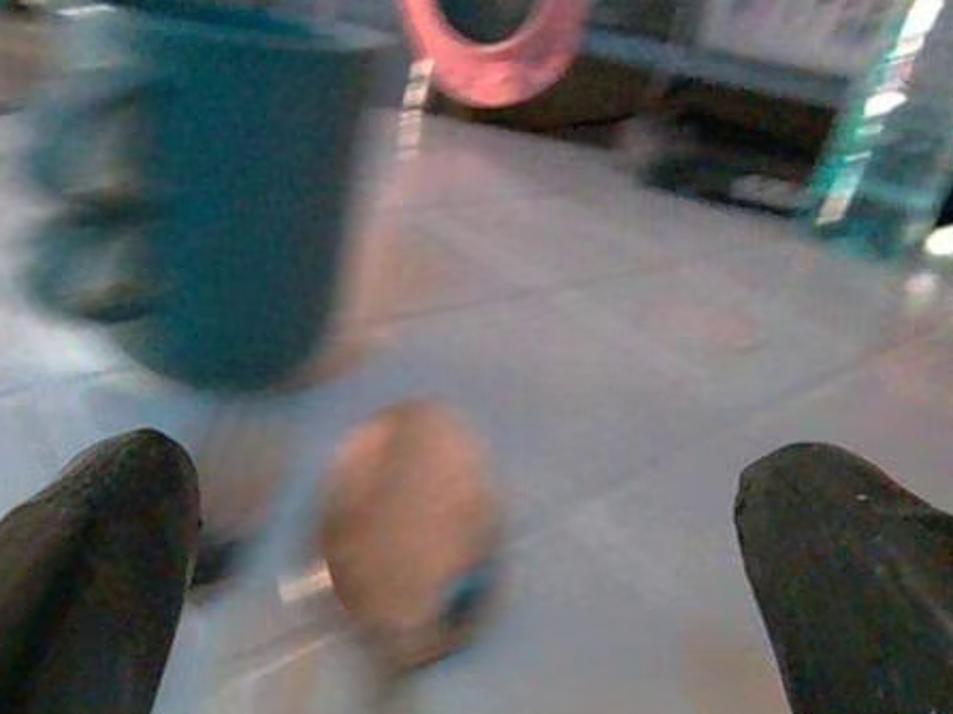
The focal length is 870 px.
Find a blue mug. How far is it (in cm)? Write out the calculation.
Location: (192, 139)
Endpoints: (26, 160), (345, 218)
Apparent size = sqrt((345 - 26)^2 + (218 - 160)^2) = 324 px
Actual size ≈ 7.2 cm
Depth = focal length * actual size / apparent size = 870 * 7.2 / 324 = 19.3 cm
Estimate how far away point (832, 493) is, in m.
0.082
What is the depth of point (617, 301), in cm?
35.3
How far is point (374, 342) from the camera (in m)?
0.275
